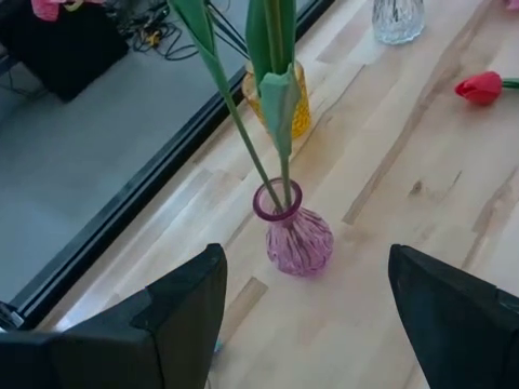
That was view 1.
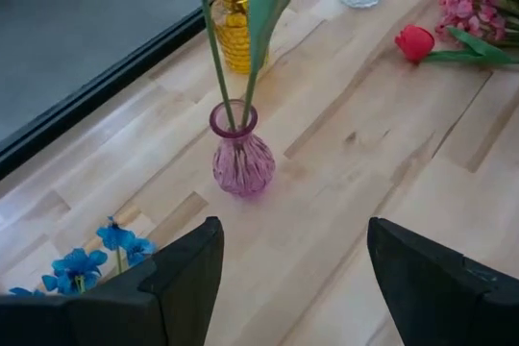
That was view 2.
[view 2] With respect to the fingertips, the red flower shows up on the right side of the frame.
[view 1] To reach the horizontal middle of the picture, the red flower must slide left.
